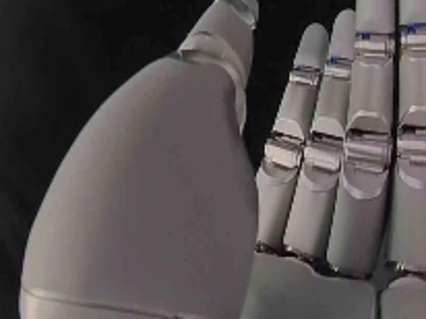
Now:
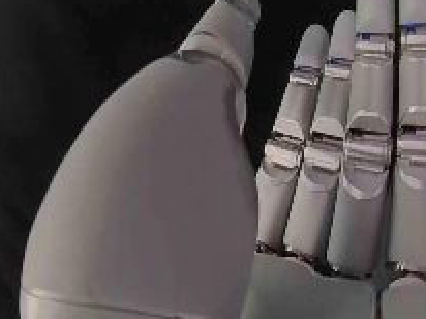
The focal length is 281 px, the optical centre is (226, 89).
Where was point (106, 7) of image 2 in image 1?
[114, 4]
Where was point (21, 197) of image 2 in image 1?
[32, 195]
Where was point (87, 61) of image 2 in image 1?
[97, 58]
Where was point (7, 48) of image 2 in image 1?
[15, 48]
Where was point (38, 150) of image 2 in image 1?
[48, 147]
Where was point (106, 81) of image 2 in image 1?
[115, 78]
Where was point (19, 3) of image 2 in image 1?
[27, 2]
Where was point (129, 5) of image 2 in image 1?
[137, 1]
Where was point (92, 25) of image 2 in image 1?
[100, 23]
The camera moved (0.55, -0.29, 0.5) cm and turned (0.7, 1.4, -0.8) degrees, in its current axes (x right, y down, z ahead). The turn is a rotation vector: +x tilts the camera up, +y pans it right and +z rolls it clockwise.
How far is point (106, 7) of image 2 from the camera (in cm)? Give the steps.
Match in image 1: (114, 4)
Lens distortion: too large to triangulate
Depth: about 74.0 cm
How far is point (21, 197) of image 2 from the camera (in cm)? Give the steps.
Match in image 1: (32, 195)
Lens distortion: too large to triangulate
Depth: about 67.1 cm
